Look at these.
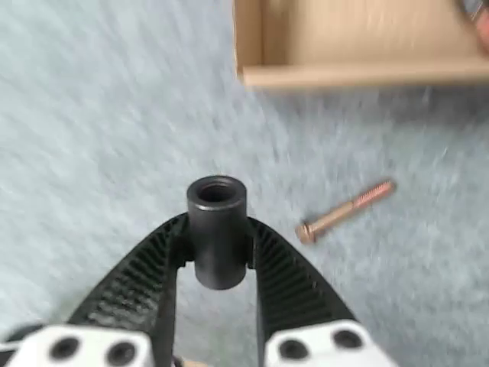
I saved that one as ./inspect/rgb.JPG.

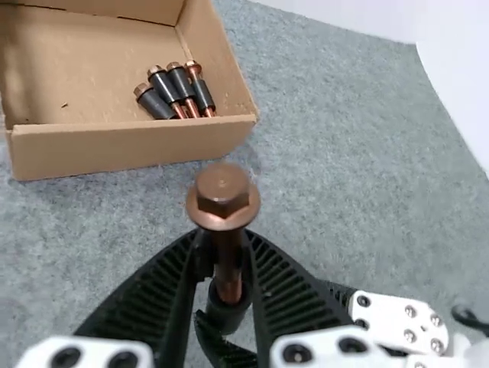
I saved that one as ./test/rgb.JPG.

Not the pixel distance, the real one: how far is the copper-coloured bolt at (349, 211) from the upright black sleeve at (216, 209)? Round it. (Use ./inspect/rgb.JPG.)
15 centimetres or so.
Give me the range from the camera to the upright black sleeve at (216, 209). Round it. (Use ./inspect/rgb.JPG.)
Approximately 11 centimetres.
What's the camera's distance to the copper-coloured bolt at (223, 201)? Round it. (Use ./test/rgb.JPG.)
10 centimetres.
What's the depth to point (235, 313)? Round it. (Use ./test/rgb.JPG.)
It's about 14 centimetres away.
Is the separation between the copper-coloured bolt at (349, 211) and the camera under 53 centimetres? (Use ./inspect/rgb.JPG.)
Yes
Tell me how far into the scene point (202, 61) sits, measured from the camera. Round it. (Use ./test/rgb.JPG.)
Point (202, 61) sits about 37 centimetres away.
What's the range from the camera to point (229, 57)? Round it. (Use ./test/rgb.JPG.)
The depth is 33 centimetres.
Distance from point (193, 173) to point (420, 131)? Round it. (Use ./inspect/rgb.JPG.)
Close to 16 centimetres.
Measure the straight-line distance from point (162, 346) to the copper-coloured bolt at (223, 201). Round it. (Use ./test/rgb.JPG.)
4 centimetres
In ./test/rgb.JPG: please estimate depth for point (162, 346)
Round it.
Roughly 8 centimetres.
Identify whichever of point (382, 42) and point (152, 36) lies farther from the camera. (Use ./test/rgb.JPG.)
I think point (382, 42).
